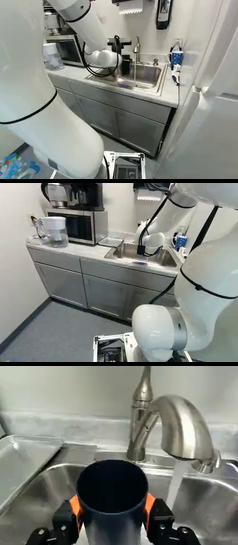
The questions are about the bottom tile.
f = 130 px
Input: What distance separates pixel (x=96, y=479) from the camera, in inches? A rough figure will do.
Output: About 6 inches from the camera.
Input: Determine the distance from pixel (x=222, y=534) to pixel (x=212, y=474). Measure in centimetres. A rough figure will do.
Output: Estimated: 16 centimetres.
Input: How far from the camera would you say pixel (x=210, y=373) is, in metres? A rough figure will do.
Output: 0.36 metres.
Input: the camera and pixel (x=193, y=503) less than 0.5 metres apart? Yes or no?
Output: yes
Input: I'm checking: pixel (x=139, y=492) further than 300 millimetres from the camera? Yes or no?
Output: no
